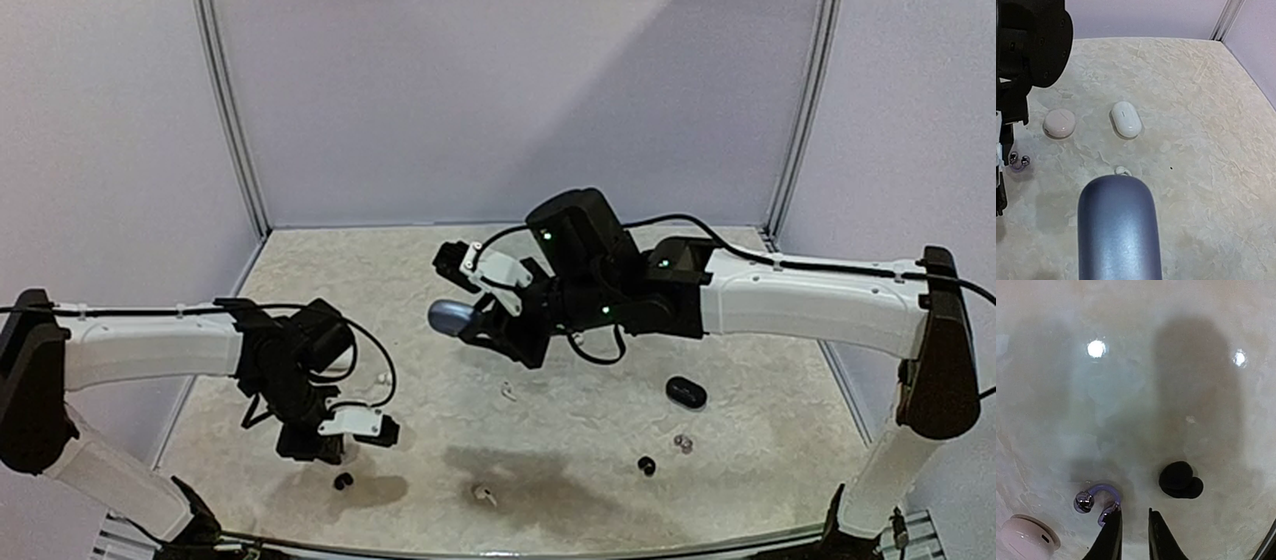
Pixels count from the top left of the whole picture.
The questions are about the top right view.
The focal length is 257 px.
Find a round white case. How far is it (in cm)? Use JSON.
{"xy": [1060, 123], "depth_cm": 36.7}
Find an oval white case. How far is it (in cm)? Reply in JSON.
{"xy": [1126, 118], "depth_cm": 38.9}
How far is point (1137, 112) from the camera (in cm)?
43.0
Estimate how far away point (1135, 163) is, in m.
0.377
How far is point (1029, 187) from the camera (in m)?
0.329
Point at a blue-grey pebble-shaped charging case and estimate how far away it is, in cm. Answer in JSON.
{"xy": [1117, 257], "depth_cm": 7.2}
